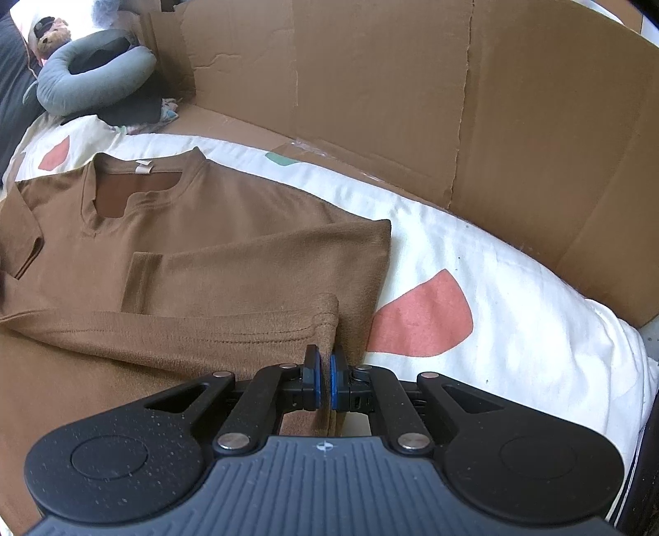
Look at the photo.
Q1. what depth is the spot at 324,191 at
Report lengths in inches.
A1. Approx. 10.5 in.

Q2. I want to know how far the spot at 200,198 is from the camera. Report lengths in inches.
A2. Approx. 9.9 in.

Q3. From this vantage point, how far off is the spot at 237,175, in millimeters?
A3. Approx. 270 mm.

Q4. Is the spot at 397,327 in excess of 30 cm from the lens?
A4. No.

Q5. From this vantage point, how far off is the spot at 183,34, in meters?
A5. Approx. 0.360 m.

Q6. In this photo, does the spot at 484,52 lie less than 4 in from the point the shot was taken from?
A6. No.

